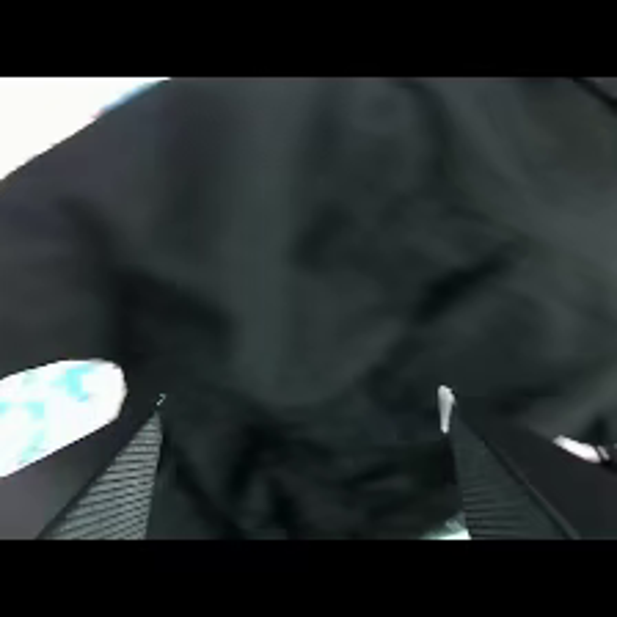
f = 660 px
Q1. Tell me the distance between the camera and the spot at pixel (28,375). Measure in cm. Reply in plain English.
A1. It's about 32.3cm away.

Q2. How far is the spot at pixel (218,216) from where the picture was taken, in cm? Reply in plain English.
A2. That's 35.1cm.

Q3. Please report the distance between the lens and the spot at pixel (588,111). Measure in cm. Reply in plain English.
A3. It's 48.2cm away.

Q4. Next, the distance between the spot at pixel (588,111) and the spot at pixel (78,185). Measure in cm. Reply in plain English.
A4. It comes to 37.0cm.

